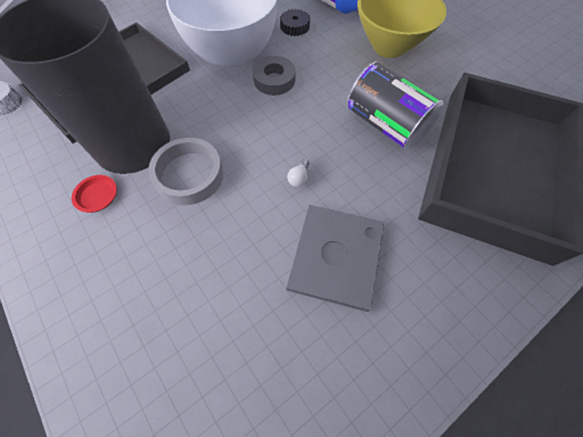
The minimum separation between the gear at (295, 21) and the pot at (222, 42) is 2.1 cm.
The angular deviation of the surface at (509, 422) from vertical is 0 deg.
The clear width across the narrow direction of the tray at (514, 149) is 14.8 cm.
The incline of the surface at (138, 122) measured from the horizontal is 90 deg.
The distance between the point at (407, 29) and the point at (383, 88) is 21.7 cm.
